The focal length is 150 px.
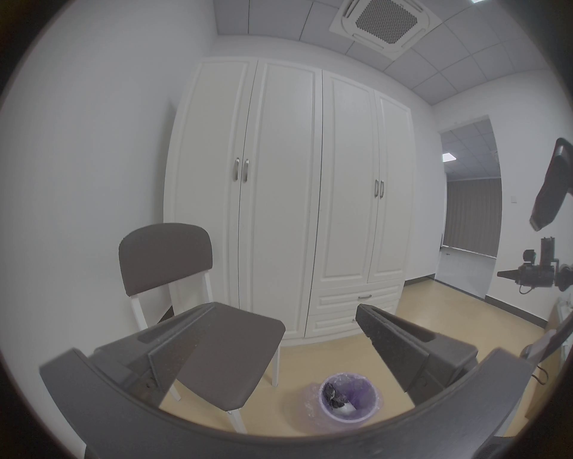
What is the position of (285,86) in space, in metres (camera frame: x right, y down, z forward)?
(-0.006, -0.797, 0.671)

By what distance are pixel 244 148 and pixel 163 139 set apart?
67.8 centimetres

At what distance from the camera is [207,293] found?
2.119 feet

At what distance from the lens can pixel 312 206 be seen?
0.79 metres

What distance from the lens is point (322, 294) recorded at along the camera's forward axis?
2.835 feet

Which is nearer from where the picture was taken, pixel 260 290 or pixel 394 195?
pixel 260 290

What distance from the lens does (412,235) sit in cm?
94.9

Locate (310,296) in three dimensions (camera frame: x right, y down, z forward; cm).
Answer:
(14.2, 38.3, 85.1)

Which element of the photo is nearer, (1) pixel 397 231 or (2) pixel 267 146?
(2) pixel 267 146

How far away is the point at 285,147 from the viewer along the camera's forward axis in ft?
2.37

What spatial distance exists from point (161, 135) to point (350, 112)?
1.23 metres

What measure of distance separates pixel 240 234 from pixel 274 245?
0.18 m

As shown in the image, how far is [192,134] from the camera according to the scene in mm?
624

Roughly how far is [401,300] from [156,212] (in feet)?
7.95

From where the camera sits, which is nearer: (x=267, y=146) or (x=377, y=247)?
(x=267, y=146)

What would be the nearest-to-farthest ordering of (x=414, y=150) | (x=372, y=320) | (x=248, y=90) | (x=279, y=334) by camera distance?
(x=372, y=320) < (x=279, y=334) < (x=248, y=90) < (x=414, y=150)

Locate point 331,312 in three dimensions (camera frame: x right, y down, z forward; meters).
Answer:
(0.287, 0.525, 0.895)

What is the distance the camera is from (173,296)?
70.0 cm

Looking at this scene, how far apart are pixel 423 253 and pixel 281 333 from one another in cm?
233.8

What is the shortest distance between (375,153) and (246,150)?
2.510 ft

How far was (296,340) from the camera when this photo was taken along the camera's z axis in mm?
887

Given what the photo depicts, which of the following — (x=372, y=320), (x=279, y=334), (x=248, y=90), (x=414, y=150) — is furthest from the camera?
(x=414, y=150)

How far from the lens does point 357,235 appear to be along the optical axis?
33.86 inches
